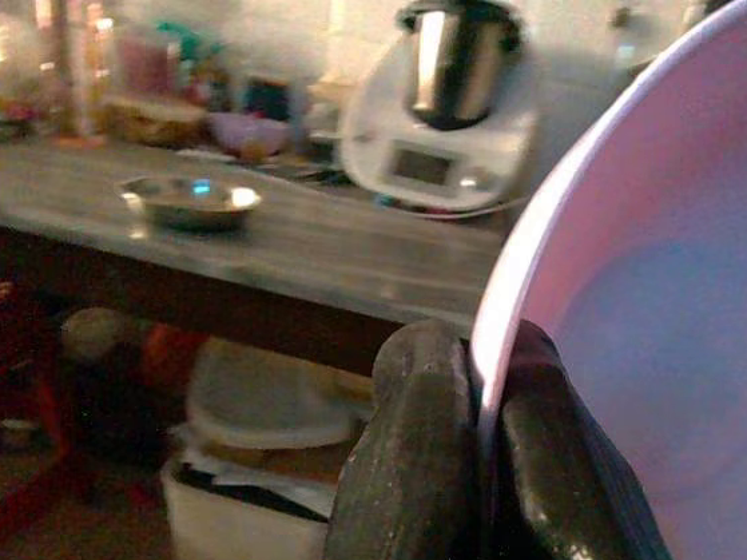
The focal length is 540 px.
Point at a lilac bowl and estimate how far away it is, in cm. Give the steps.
Pixel: (234, 130)
Edges: (211, 132), (287, 137)
Apparent span = √((287 − 211)² + (137 − 132)²) = 76 px
Real span ≈ 13.0 cm
Distance = focal length × real span / apparent span = 540 × 13.0 / 76 = 92.4 cm
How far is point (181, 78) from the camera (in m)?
0.97
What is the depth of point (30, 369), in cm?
90.9
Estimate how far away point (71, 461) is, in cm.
98.7
